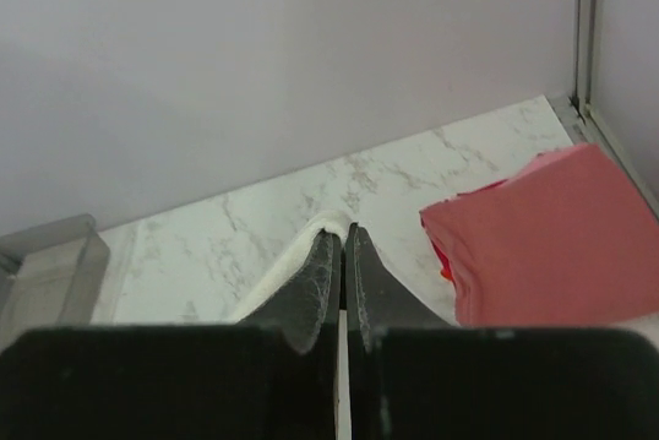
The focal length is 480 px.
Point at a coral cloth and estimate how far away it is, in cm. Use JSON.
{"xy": [557, 245], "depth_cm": 55.2}
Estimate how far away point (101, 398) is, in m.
0.03
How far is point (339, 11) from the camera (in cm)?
68.5
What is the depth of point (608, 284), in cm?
51.5
